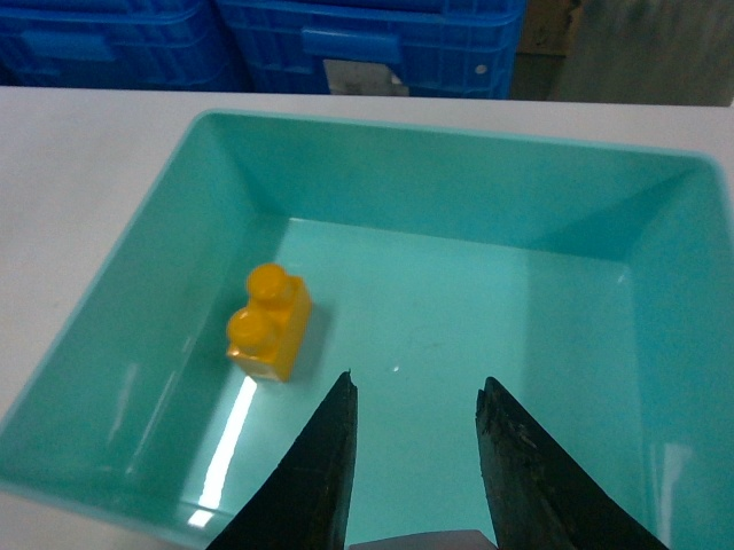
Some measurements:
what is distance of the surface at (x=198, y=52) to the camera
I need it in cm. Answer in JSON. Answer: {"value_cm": 49.5}
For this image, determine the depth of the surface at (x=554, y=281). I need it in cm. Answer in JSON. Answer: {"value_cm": 31.9}
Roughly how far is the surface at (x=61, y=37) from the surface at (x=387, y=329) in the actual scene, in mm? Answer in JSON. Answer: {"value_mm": 493}
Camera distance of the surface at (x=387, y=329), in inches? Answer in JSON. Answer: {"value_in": 12.3}
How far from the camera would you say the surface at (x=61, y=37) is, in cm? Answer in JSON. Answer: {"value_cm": 49.4}
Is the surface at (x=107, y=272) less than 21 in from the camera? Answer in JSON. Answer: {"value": true}
